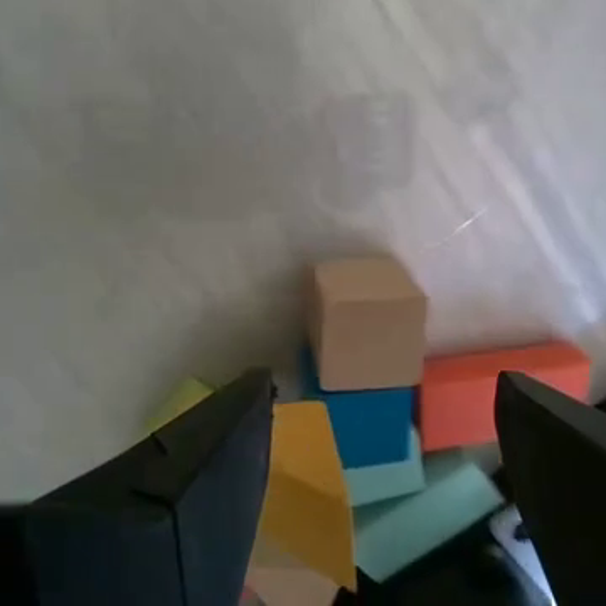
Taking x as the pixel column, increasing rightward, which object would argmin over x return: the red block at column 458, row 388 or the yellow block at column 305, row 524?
The yellow block

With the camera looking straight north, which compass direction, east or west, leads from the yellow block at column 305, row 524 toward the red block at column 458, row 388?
East

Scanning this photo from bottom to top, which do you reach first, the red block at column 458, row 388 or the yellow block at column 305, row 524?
The yellow block

